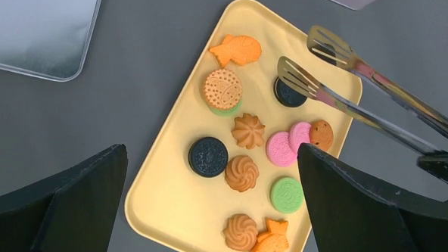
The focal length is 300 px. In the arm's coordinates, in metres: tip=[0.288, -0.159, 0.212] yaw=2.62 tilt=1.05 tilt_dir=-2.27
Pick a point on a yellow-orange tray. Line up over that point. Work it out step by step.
Yellow-orange tray: pixel (162, 192)
Where the gripper would land: (164, 156)
Offset right in the picture ≈ 0.000 m
Offset up in the picture ≈ -0.039 m
Picture right, in the arm's axes = (cos(yaw), sin(yaw)) = (cos(2.62), sin(2.62)) = (-0.867, 0.498)
Picture up, in the arm's axes = (-sin(yaw), cos(yaw)) = (-0.498, -0.867)
Move = offset right × picture right + offset up × picture up = 0.000 × (-0.867, 0.498) + (-0.039) × (-0.498, -0.867) = (0.019, 0.034) m
Goal = tip + move = (0.288, -0.159) + (0.019, 0.034) = (0.307, -0.125) m
Length of the move = √(0.019² + 0.034²) = 0.039 m
Lined up before moving (within 0.02 m)? 0.039 ≥ 0.02, so no
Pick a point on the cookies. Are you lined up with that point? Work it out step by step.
Cookies: pixel (250, 131)
Where the gripper would land: (164, 156)
Offset right in the picture ≈ 0.101 m
Offset up in the picture ≈ 0.029 m
Picture right, in the arm's axes = (cos(yaw), sin(yaw)) = (cos(2.62), sin(2.62)) = (-0.867, 0.498)
Picture up, in the arm's axes = (-sin(yaw), cos(yaw)) = (-0.498, -0.867)
Move = offset right × picture right + offset up × picture up = 0.101 × (-0.867, 0.498) + 0.029 × (-0.498, -0.867) = (-0.102, 0.025) m
Goal = tip + move = (0.288, -0.159) + (-0.102, 0.025) = (0.186, -0.134) m
Length of the move = √((-0.102)² + 0.025²) = 0.105 m
Lined up (within 0.02 m)? 0.105 ≥ 0.02, so no
